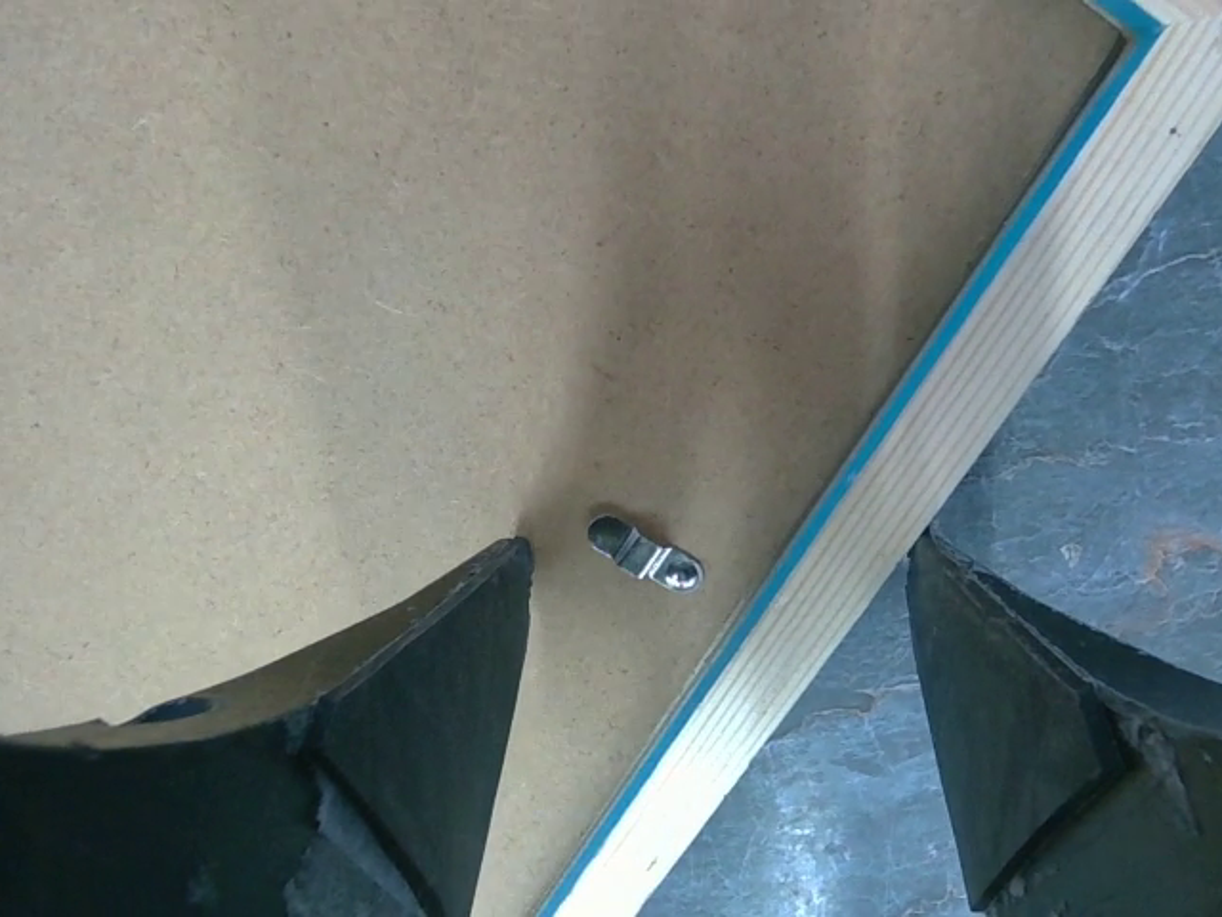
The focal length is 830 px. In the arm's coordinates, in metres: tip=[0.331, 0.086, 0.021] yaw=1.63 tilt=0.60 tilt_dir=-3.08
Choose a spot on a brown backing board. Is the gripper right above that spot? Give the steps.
Brown backing board: pixel (407, 277)
Where the gripper would land: (718, 528)
Offset right in the picture ≈ -0.056 m
Offset up in the picture ≈ 0.048 m
Picture right, in the arm's axes = (cos(yaw), sin(yaw)) = (cos(1.63), sin(1.63)) = (-0.059, 0.998)
Picture up, in the arm's axes = (-sin(yaw), cos(yaw)) = (-0.998, -0.059)
Move = offset right × picture right + offset up × picture up = -0.056 × (-0.059, 0.998) + 0.048 × (-0.998, -0.059) = (-0.045, -0.059) m
Goal = tip + move = (0.331, 0.086) + (-0.045, -0.059) = (0.286, 0.027) m
Distance to move = √((-0.045)² + (-0.059)²) = 0.074 m
Lined up (within 0.02 m)? 0.074 ≥ 0.02, so no
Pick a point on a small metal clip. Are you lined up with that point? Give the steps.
Small metal clip: pixel (655, 562)
Where the gripper would land: (718, 528)
Offset right in the picture ≈ -0.012 m
Offset up in the picture ≈ -0.006 m
Picture right, in the arm's axes = (cos(yaw), sin(yaw)) = (cos(1.63), sin(1.63)) = (-0.059, 0.998)
Picture up, in the arm's axes = (-sin(yaw), cos(yaw)) = (-0.998, -0.059)
Move = offset right × picture right + offset up × picture up = -0.012 × (-0.059, 0.998) + (-0.006) × (-0.998, -0.059) = (0.007, -0.012) m
Goal = tip + move = (0.331, 0.086) + (0.007, -0.012) = (0.338, 0.074) m
Distance to move = √(0.007² + (-0.012)²) = 0.014 m
Lined up (within 0.02 m)? 0.014 < 0.02, so yes
